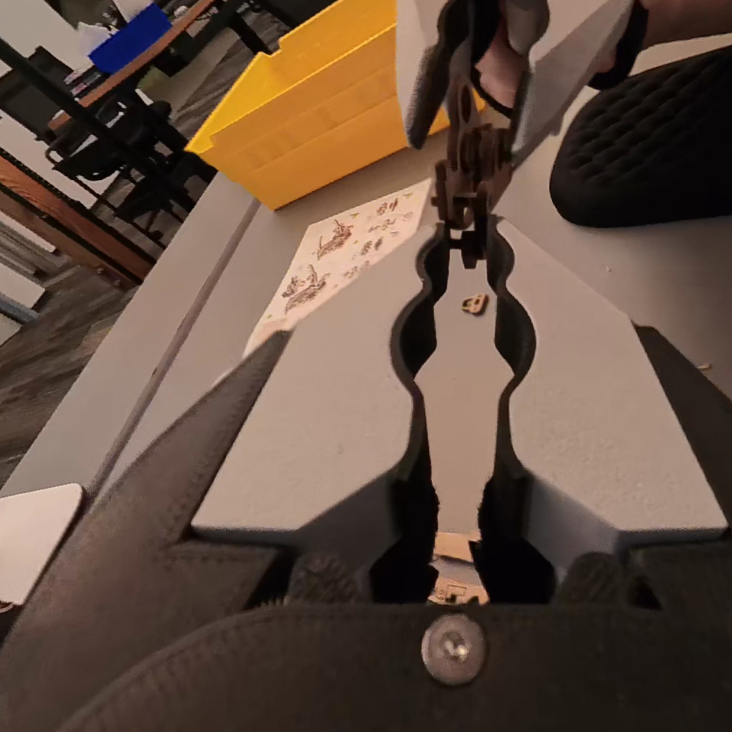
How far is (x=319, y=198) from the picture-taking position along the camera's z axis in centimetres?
54.3

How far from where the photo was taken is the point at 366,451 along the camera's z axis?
0.08 m

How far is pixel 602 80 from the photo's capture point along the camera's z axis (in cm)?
21.4

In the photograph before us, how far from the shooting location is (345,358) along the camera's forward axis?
93mm

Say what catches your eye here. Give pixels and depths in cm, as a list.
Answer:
- printed instruction sheet [350,251]: 43.8 cm
- yellow bin [315,106]: 46.1 cm
- small dark wooden model assembly [465,189]: 13.4 cm

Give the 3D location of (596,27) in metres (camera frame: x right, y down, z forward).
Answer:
(0.064, -0.094, 0.127)

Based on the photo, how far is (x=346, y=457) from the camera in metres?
0.08

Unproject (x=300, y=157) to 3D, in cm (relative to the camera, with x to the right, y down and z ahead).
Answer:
(-6.0, -20.5, 51.6)

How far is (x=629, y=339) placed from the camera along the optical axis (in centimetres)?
8.6

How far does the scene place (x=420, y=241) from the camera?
0.12m

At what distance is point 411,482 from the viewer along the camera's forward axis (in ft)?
0.25
